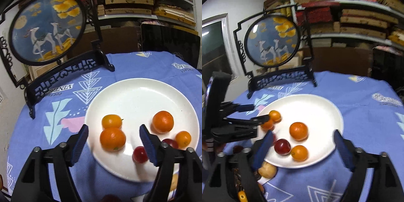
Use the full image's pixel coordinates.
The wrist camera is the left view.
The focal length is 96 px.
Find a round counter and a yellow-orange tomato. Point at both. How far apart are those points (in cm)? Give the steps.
Round counter: pixel (146, 65), depth ≈ 39.1 cm
Yellow-orange tomato: pixel (112, 121), depth ≈ 17.4 cm
Difference in the image plane ≈ 25.2 cm
Depth difference = 39.1 - 17.4 = 21.7 cm
Straight-line distance = √(difference in the image plane² + depth difference²) = √(25.2² + 21.7²) = 33.3 cm
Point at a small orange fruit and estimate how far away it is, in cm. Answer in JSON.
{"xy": [183, 139], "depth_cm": 12.9}
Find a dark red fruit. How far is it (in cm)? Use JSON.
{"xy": [172, 142], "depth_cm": 12.7}
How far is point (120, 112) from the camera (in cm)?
22.9
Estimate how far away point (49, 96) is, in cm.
32.2
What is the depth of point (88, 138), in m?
0.160
